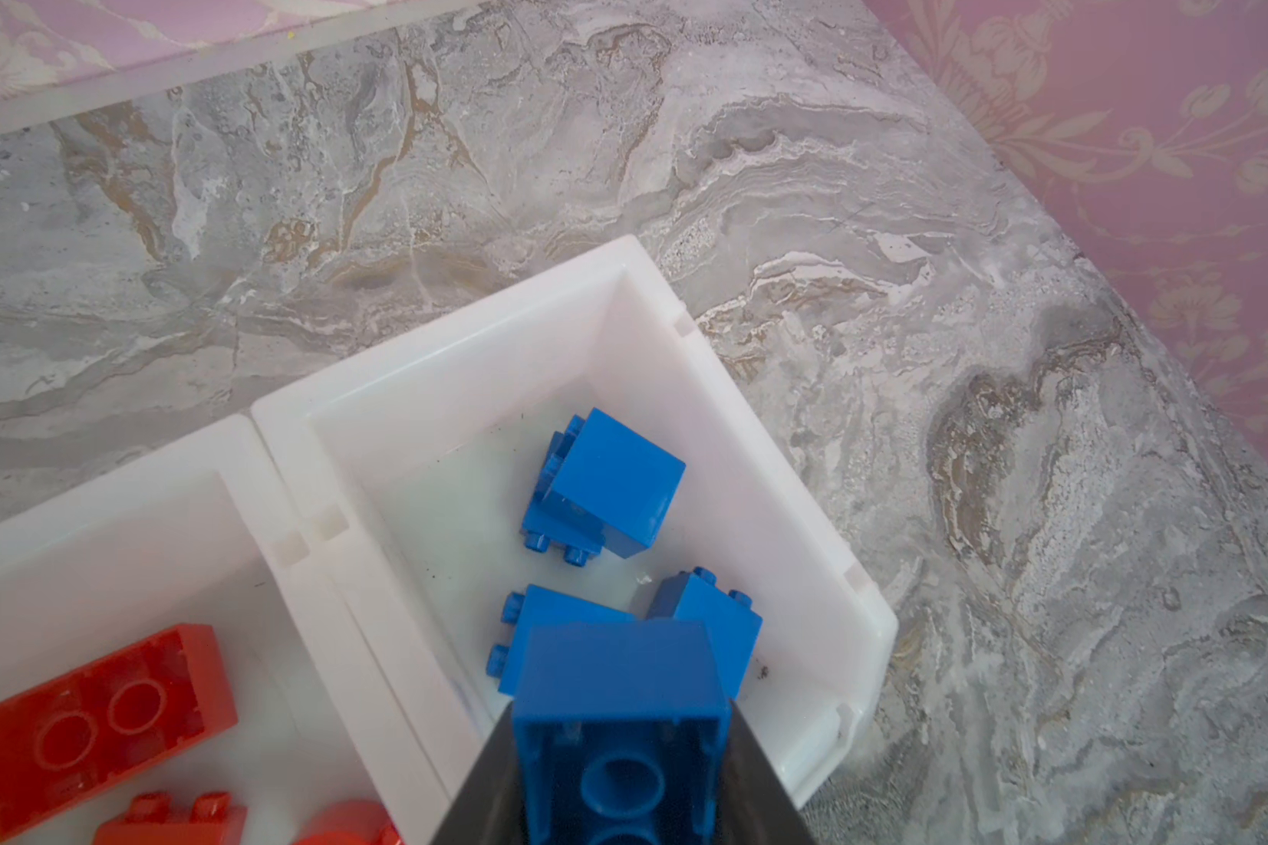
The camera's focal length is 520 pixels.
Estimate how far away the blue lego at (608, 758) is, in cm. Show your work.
Physical size ~ 3.0 cm
Edges: (519, 758), (721, 758)
Apparent size = 721 - 519 = 202 px
Depth = focal length * physical size / apparent size = 520 * 3.0 / 202 = 7.7 cm
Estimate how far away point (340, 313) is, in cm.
22.0
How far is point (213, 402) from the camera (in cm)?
19.8
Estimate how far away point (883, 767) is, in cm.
21.7
